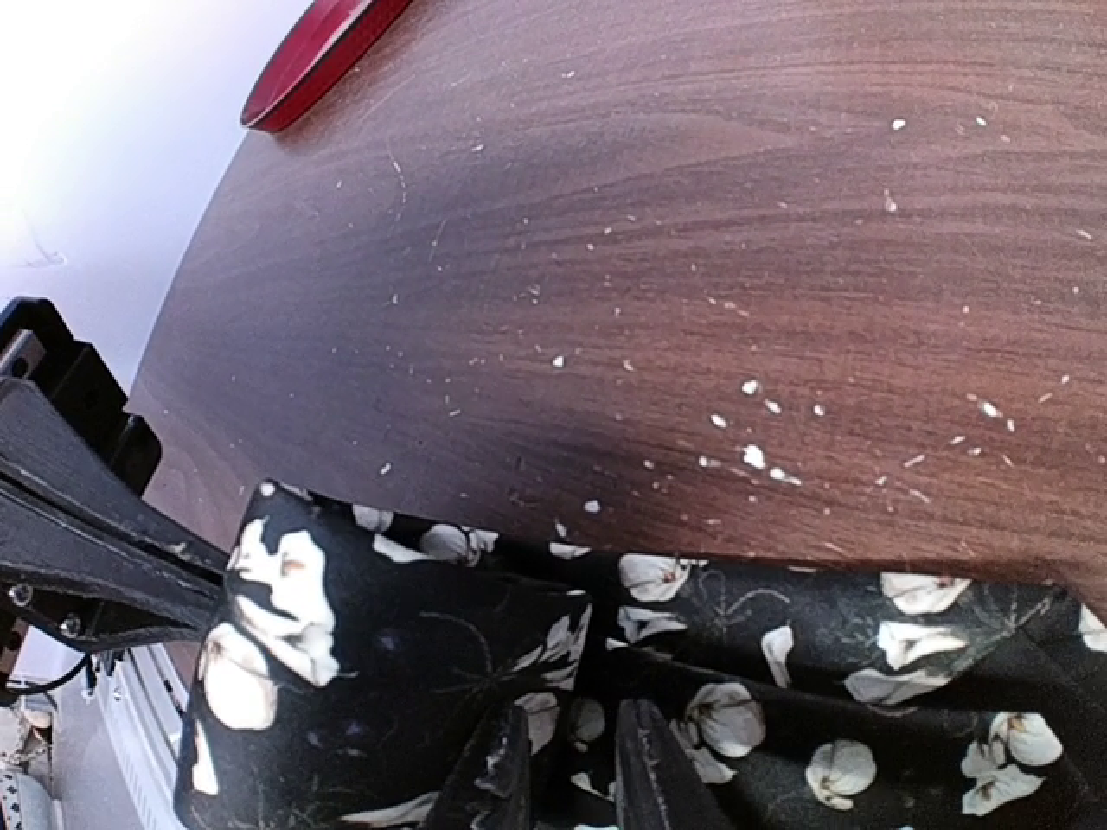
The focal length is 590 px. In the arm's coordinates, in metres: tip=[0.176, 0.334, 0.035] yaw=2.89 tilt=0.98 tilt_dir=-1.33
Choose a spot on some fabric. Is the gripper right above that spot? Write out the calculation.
Fabric: at (827, 699)
Spot straight below the gripper: (620, 717)
Gap right in the image ≈ 0.041 m
Gap up in the image ≈ 0.002 m
Image right, in the arm's axes = (cos(yaw), sin(yaw)) = (cos(2.89), sin(2.89)) = (-0.969, 0.249)
Image up, in the arm's axes = (-sin(yaw), cos(yaw)) = (-0.249, -0.969)
Move = gap right × image right + gap up × image up = 0.041 × (-0.969, 0.249) + 0.002 × (-0.249, -0.969) = (-0.040, 0.008) m
New position = tip + move = (0.176, 0.334) + (-0.040, 0.008) = (0.136, 0.342) m
Length of the move = √((-0.040)² + 0.008²) = 0.041 m
Lined up (within 0.02 m)? 0.041 ≥ 0.02, so no
